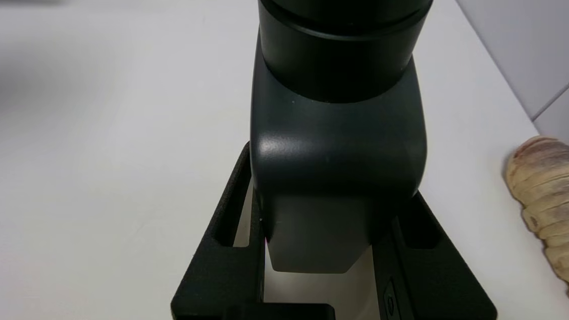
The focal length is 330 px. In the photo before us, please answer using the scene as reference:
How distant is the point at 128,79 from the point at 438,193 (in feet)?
1.061

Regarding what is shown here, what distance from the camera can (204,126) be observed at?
0.312 meters

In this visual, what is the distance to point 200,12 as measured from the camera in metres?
0.429

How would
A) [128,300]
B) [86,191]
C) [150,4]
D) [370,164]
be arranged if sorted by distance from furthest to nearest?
1. [150,4]
2. [86,191]
3. [128,300]
4. [370,164]

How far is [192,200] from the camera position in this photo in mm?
263

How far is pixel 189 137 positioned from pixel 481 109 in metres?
0.333

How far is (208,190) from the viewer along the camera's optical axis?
0.889 feet

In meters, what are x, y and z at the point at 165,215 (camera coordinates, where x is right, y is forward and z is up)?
(-0.091, 0.251, -0.042)

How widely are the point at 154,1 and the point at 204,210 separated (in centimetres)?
31.1

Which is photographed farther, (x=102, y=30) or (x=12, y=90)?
(x=102, y=30)

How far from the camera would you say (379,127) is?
71 mm

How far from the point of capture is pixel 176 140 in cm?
29.6

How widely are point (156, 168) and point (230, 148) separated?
2.62 inches

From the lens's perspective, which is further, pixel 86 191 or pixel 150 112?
pixel 150 112

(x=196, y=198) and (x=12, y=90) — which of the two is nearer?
(x=196, y=198)

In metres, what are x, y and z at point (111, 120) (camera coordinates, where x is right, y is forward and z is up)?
(-0.156, 0.296, 0.036)

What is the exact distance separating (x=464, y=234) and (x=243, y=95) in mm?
250

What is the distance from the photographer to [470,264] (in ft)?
0.878

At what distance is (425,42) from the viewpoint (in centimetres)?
44.6

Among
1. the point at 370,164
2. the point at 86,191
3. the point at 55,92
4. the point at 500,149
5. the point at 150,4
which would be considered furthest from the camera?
the point at 150,4

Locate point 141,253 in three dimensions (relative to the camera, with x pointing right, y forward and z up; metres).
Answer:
(-0.101, 0.229, -0.065)

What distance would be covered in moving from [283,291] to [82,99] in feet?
0.821

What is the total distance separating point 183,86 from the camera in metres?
0.340
